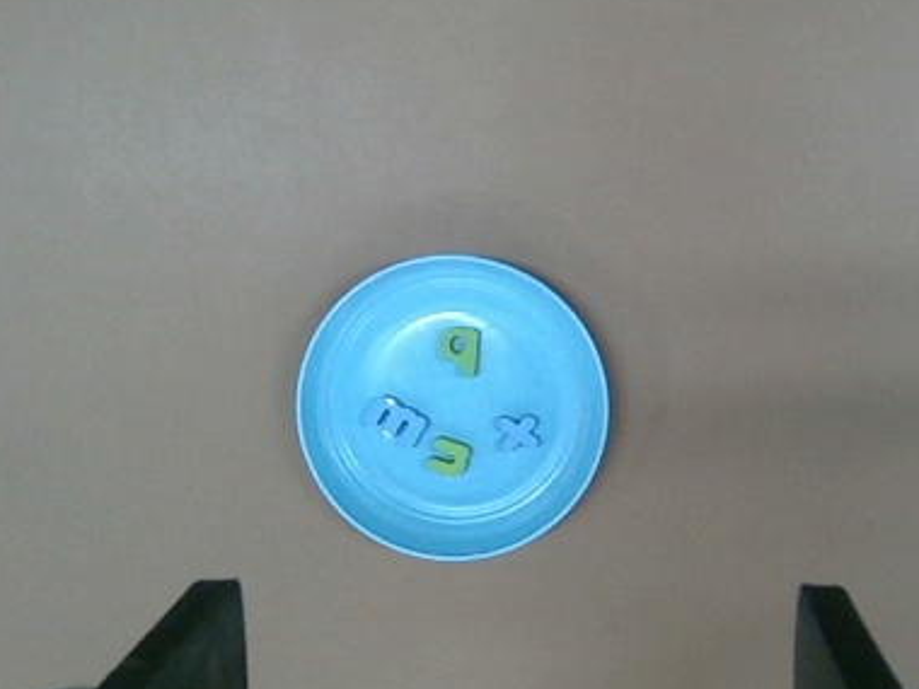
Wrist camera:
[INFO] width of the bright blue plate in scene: 0.202 m.
